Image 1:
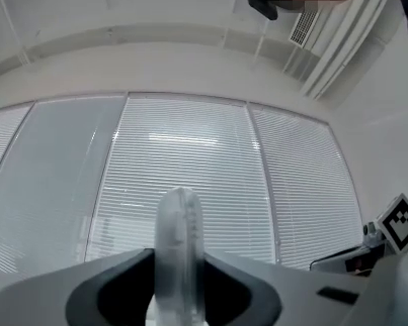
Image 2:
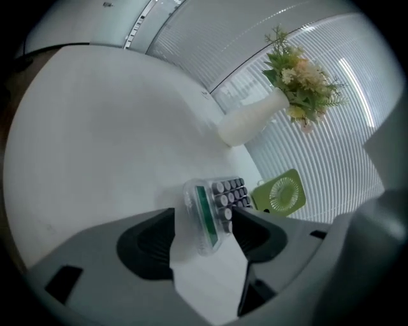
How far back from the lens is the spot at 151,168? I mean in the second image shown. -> The depth is 11.3 centimeters.
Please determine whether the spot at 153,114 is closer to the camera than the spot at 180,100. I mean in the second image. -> Yes
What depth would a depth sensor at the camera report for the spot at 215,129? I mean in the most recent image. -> Its depth is about 28.9 centimeters.
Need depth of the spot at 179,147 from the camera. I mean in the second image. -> The camera is 15.9 centimeters from the spot at 179,147.
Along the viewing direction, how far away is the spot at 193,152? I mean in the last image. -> It's 17.7 centimeters away.
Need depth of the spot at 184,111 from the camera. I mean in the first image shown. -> The depth is 113.3 centimeters.
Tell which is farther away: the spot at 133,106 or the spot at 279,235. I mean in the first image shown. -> Probably the spot at 133,106.
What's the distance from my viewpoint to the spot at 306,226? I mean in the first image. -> About 90.6 centimeters from the camera.
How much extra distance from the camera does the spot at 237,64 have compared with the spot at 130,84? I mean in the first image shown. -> Something like 51.8 centimeters.
